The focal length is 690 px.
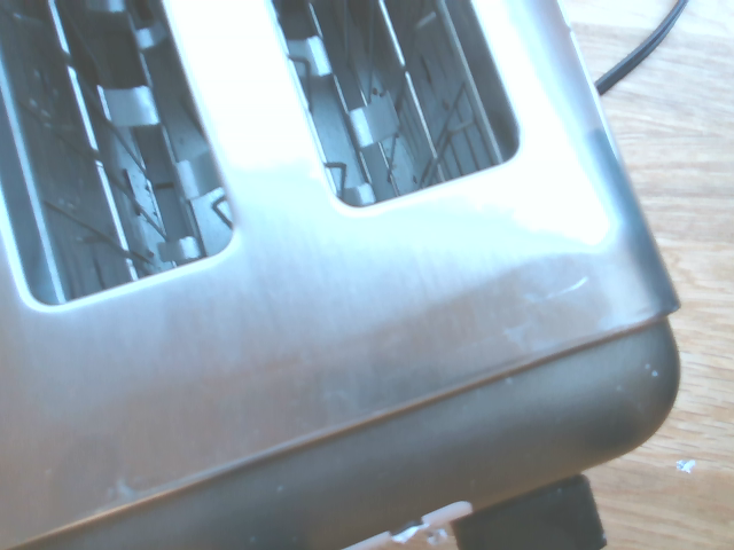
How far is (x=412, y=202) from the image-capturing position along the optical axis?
0.427 ft

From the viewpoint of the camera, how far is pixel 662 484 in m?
0.305

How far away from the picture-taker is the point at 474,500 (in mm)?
132

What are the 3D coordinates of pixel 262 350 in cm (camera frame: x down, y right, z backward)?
(1.3, -1.9, -12.4)

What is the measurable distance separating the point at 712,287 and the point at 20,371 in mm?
290

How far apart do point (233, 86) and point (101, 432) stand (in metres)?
0.067

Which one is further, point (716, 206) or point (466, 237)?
point (716, 206)

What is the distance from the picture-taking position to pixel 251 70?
0.132 m

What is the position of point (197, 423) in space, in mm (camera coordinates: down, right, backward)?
(26, -30, -122)

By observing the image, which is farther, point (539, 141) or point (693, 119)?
point (693, 119)

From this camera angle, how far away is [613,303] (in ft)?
0.426

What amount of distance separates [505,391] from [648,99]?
0.246 meters

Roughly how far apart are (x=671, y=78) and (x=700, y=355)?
12.9 cm

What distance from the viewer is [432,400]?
126 mm

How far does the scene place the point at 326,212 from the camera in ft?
0.421

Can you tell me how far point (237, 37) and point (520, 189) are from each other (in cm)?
6.1

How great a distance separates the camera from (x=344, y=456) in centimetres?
12.4

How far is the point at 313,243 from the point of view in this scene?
127 mm

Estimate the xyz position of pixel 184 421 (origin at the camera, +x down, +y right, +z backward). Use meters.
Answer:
(0.025, -0.032, -0.122)

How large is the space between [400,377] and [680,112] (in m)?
0.261
